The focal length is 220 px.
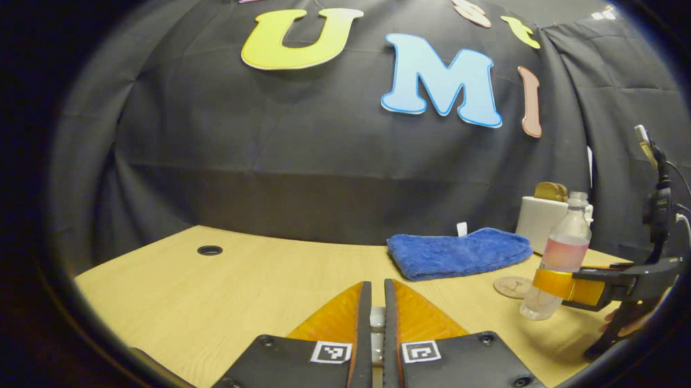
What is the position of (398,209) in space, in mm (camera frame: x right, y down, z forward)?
(132, 44, 537)

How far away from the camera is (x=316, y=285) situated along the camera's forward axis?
32.8cm

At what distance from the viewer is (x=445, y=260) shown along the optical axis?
1.247 ft

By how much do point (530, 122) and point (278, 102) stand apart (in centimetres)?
79.5

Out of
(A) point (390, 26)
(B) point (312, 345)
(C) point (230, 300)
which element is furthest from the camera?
(A) point (390, 26)

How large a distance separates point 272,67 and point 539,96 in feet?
3.012

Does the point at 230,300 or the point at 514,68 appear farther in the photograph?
the point at 514,68

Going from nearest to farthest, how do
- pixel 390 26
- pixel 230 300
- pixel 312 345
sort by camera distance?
pixel 312 345 → pixel 230 300 → pixel 390 26

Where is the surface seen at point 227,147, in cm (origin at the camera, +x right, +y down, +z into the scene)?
(-31.2, -13.3, 50.2)

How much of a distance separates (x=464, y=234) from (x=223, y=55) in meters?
0.950

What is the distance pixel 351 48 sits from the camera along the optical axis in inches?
19.14

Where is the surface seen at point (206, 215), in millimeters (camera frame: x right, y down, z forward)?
(-399, 70, 531)

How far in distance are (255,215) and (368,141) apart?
1.161 feet

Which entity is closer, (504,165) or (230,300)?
(230,300)

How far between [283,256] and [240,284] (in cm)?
15.0

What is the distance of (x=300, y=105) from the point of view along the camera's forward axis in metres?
0.501

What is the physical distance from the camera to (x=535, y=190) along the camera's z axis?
44.7 centimetres

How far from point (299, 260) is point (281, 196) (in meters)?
0.188

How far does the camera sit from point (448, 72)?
0.490 metres

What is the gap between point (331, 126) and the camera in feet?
1.670

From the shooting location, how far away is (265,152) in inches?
20.03

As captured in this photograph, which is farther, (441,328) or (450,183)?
(450,183)

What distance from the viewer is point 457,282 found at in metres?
0.338
